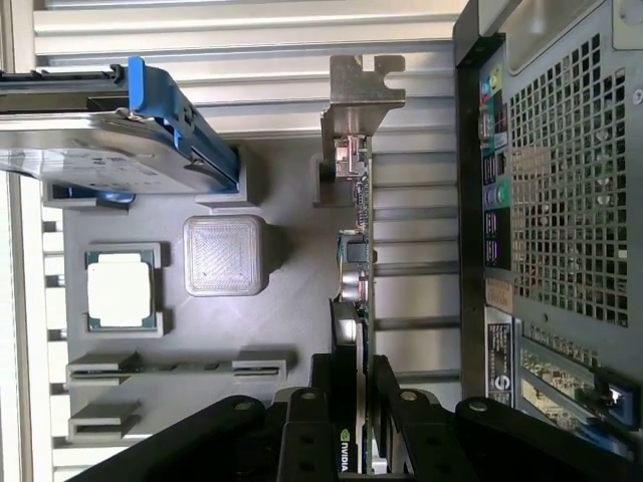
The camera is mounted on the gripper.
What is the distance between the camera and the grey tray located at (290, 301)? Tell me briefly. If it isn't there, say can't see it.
It's 0.281 meters away.
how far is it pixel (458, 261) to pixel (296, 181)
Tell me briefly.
Best guess: 0.129 meters.
